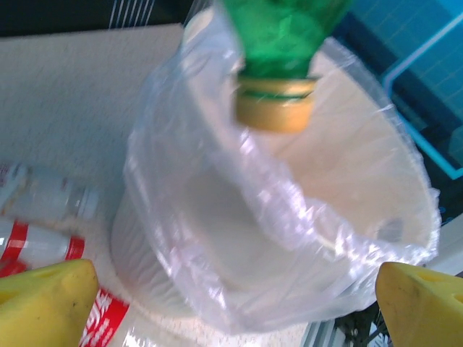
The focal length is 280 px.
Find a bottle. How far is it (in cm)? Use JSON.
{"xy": [34, 193], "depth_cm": 30.9}
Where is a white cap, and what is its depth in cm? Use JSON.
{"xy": [89, 204], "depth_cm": 34.5}
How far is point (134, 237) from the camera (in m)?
0.291
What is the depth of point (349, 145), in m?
0.339
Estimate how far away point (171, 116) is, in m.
0.149
